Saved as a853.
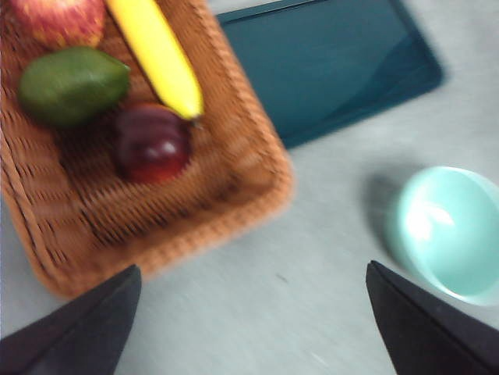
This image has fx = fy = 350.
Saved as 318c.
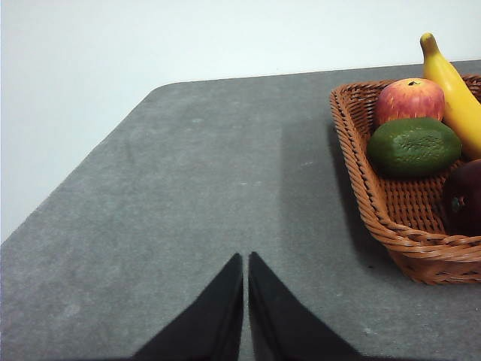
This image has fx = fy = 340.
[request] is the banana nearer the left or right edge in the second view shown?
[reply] Right
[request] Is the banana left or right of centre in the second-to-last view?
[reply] Left
